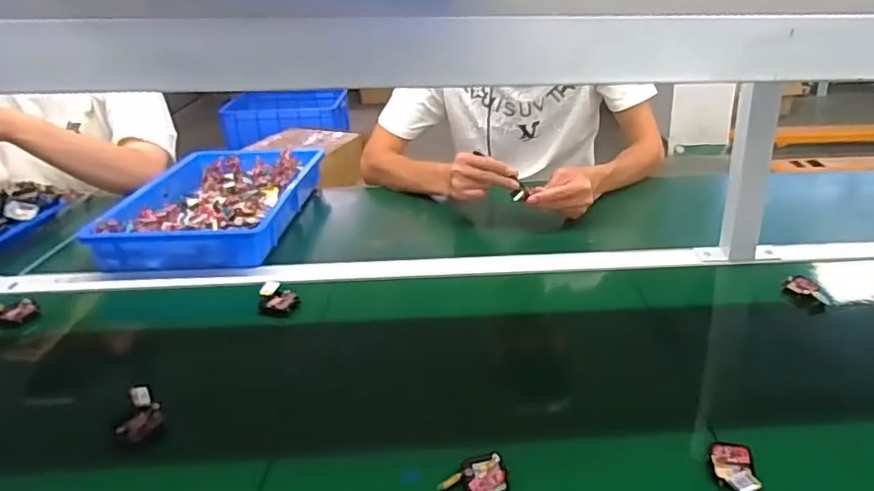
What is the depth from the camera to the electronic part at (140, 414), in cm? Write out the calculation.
Opposite edges: (139, 385), (139, 444)
Real span across the view ≈ 5.8 cm
Span in the image = 444 − 385 = 59 px
Focal length ≈ 600 px
Distance from the camera = focal length × real span ÷ span in the image = 600 × 5.8 ÷ 59 = 59.0 cm
